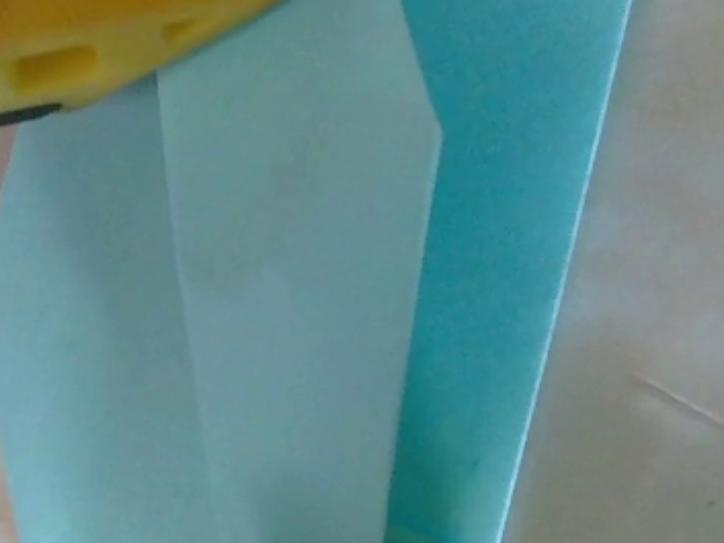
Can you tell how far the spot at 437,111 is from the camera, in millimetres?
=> Roughly 95 mm from the viewpoint.
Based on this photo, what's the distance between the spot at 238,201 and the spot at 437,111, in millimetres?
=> approx 25 mm
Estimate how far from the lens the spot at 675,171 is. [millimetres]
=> Depth: 82 mm.
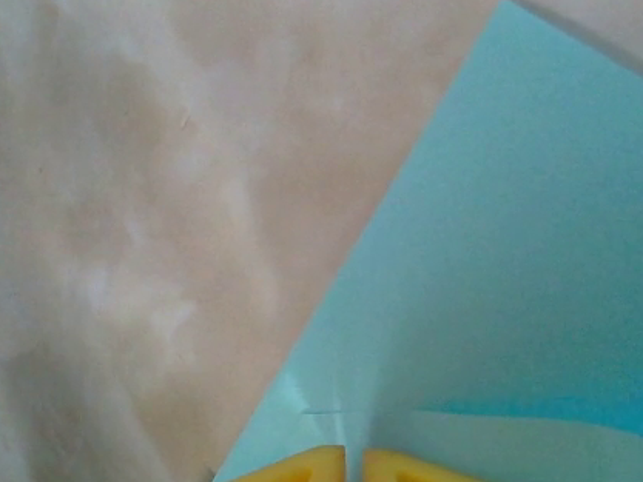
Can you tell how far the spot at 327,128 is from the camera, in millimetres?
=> Roughly 94 mm from the viewpoint.
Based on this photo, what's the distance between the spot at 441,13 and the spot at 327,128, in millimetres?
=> approx 24 mm
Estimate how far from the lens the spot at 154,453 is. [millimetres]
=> Depth: 132 mm.
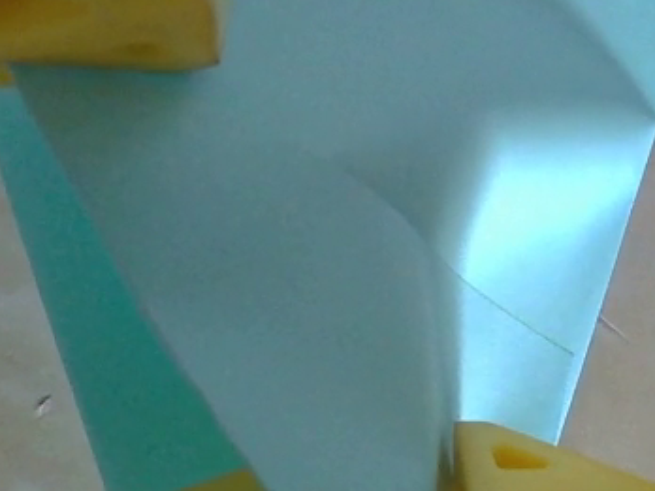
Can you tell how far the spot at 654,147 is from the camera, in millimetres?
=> Roughly 120 mm from the viewpoint.
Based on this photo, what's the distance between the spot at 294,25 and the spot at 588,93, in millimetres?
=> approx 49 mm
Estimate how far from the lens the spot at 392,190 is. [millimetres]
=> Depth: 112 mm.
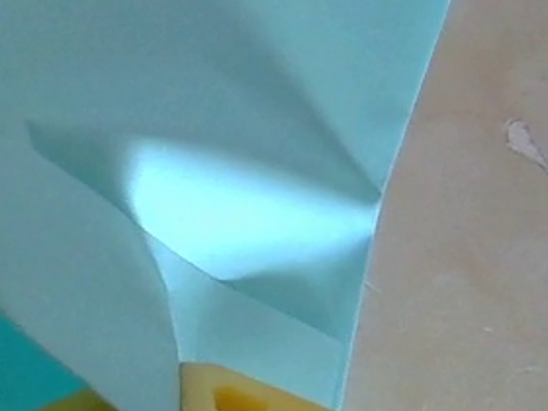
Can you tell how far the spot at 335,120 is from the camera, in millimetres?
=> Roughly 136 mm from the viewpoint.
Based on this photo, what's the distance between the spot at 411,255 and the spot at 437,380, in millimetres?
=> approx 22 mm
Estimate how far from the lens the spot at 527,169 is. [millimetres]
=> Depth: 151 mm.
